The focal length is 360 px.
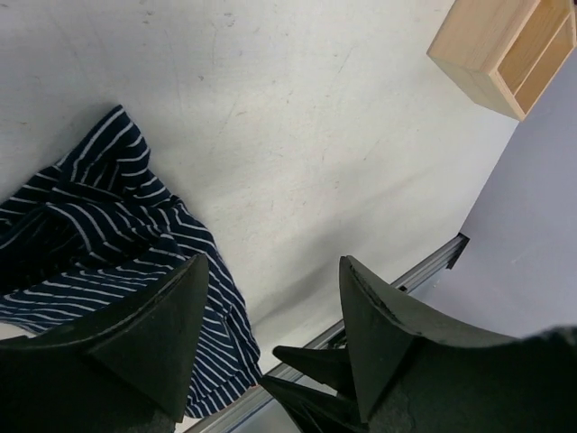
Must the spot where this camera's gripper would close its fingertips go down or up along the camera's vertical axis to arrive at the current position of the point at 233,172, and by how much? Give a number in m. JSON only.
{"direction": "up", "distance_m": 0.047}

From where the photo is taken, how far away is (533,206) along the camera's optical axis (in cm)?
63.9

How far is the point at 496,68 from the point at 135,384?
0.29m

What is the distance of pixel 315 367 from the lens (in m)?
0.33

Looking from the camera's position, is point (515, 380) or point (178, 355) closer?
point (515, 380)

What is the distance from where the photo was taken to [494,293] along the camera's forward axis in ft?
2.48

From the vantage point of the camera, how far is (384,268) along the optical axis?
1.715 feet

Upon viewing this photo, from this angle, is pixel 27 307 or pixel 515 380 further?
pixel 27 307

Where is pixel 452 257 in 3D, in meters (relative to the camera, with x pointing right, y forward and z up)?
(0.370, 0.789, -0.082)

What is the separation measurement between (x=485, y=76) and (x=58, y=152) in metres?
0.28

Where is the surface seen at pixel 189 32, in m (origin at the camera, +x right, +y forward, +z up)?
(-0.043, 0.155, 0.083)

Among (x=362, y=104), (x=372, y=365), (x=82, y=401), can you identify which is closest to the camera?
(x=82, y=401)

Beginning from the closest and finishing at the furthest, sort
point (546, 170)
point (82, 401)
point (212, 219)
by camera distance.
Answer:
point (82, 401) → point (212, 219) → point (546, 170)

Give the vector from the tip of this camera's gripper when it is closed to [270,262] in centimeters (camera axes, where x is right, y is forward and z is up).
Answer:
(-0.9, 16.0, -2.0)

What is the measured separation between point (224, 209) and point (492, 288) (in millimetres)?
728

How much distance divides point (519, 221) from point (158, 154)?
704 millimetres

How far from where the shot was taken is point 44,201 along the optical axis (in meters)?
0.15

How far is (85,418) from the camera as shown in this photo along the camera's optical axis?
0.210ft

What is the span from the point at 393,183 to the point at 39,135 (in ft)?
1.05

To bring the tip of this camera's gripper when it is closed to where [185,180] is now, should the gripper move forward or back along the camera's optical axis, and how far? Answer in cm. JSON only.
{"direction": "forward", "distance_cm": 5.1}

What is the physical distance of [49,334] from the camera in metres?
0.07

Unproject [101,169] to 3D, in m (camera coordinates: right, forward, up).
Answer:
(-0.083, 0.158, 0.023)

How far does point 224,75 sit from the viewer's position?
17.8 cm

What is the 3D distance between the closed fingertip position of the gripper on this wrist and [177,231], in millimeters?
72

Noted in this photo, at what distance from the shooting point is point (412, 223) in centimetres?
49.0

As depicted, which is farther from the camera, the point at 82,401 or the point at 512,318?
the point at 512,318
